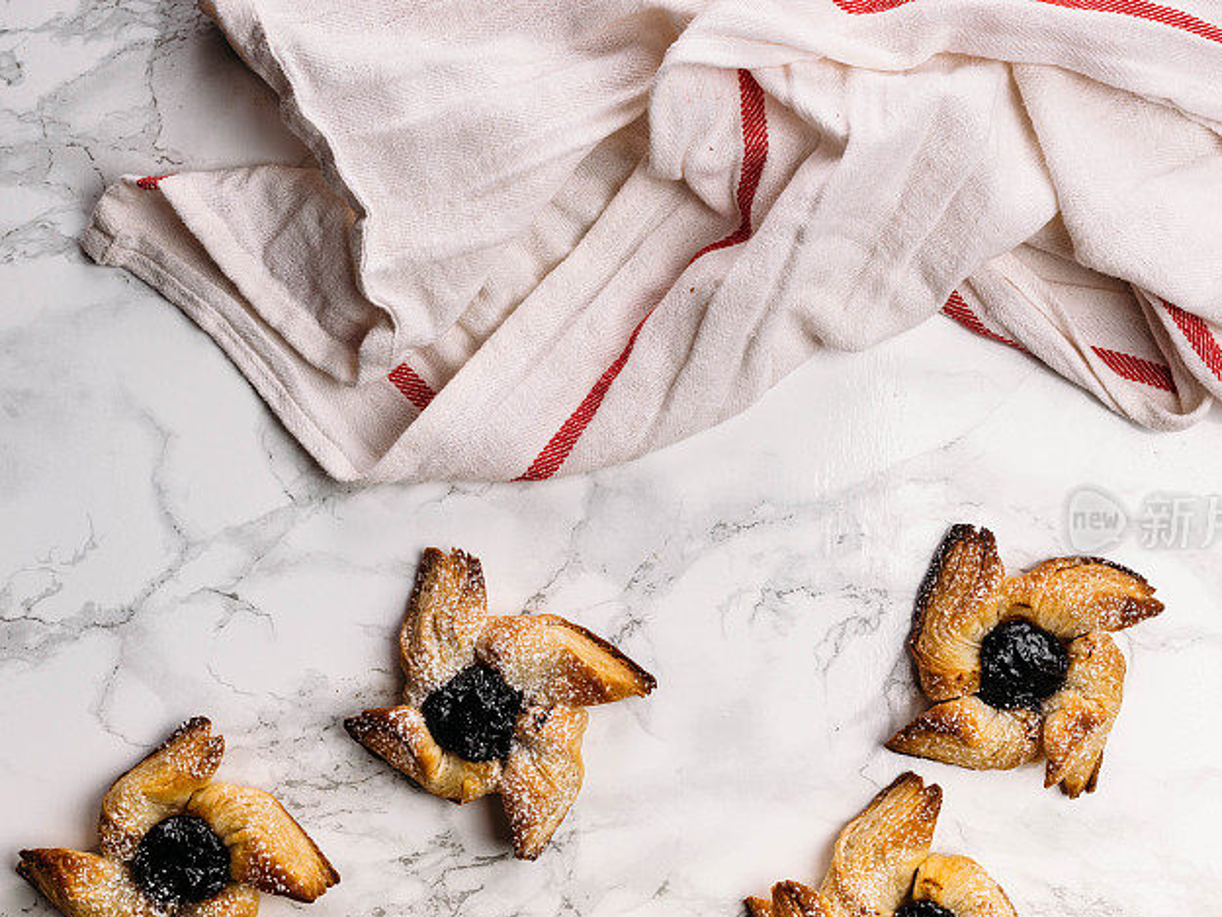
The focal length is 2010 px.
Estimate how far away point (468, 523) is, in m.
0.686
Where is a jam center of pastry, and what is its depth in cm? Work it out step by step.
Location: (180, 861)
Edges: (128, 865), (229, 859)
Span in pixels = √((229 − 128)² + (865 − 859)²) = 101 px
Physical span ≈ 3.3 cm
Distance from the camera = focal length × physical span ÷ span in pixels = 2010 × 3.3 ÷ 101 = 65.7 cm
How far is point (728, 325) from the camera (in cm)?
66.3
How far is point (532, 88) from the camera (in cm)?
64.4
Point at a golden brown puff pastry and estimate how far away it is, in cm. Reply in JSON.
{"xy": [182, 869], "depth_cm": 65.2}
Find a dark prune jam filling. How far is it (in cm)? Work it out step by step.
Location: (474, 714)
Edges: (442, 745), (507, 683)
Span in pixels = √((507 − 442)² + (745 − 683)²) = 90 px
Physical span ≈ 3.0 cm
Distance from the camera = focal length × physical span ÷ span in pixels = 2010 × 3.0 ÷ 90 = 67.0 cm
